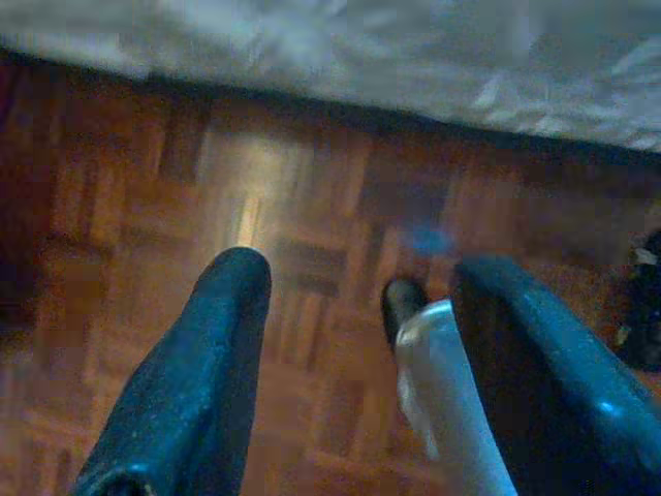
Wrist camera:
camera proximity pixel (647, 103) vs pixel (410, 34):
pixel (410, 34)
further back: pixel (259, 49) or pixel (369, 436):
pixel (369, 436)
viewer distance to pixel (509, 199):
619 millimetres
